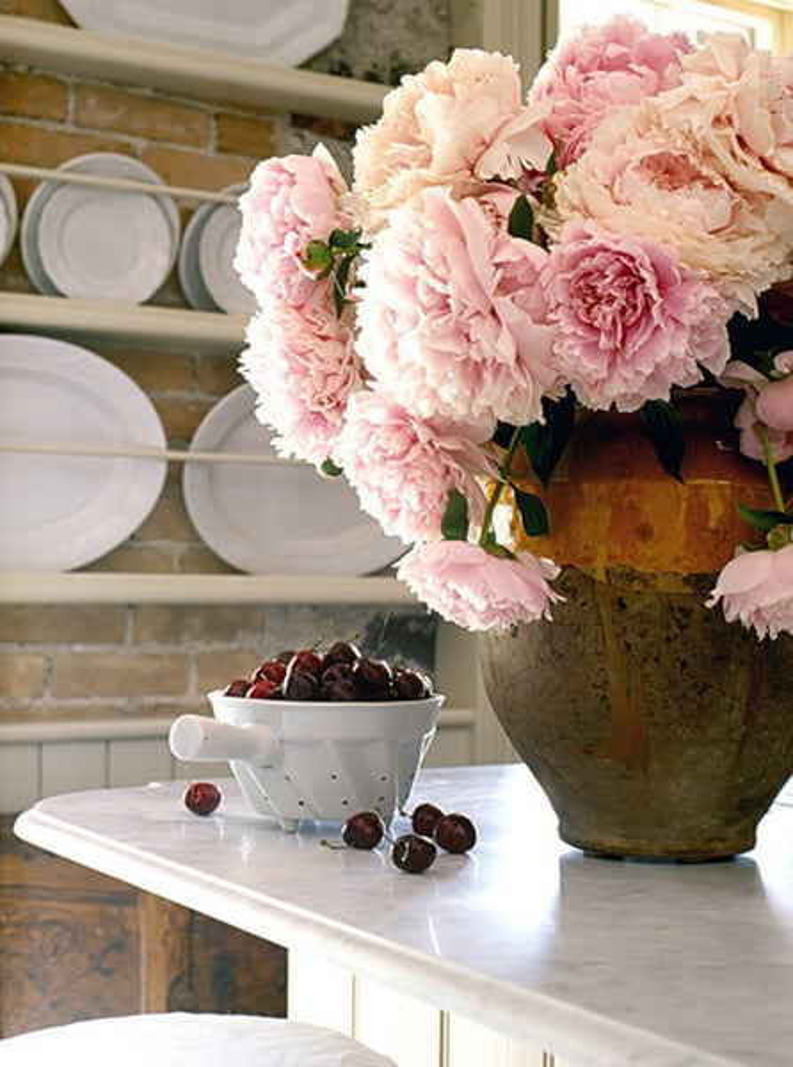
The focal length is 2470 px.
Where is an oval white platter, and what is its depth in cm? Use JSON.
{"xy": [276, 504], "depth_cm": 387.3}
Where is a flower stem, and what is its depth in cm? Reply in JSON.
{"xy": [498, 488], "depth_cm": 178.8}
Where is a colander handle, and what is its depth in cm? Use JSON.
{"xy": [223, 740], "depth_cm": 190.5}
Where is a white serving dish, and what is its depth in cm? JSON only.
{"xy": [315, 751], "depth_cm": 193.5}
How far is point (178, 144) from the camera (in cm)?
383.6
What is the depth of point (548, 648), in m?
1.838
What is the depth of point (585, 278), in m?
1.713
